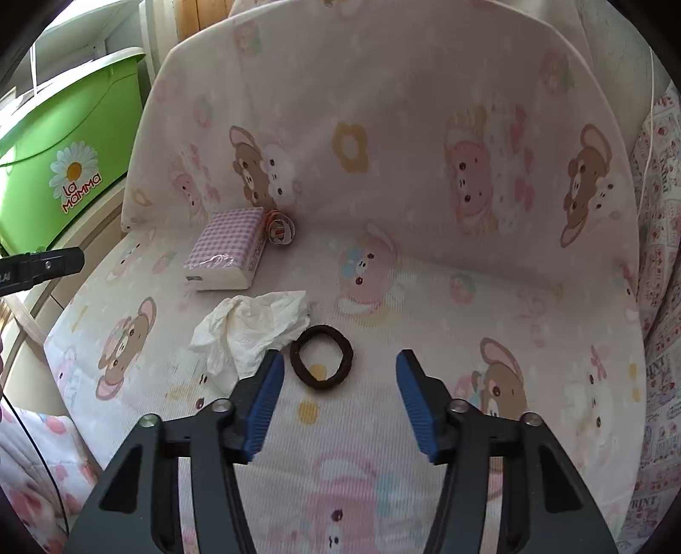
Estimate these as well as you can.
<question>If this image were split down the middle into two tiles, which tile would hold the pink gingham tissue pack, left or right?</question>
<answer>Left.</answer>
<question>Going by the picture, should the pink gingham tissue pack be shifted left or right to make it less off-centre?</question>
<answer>Right.</answer>
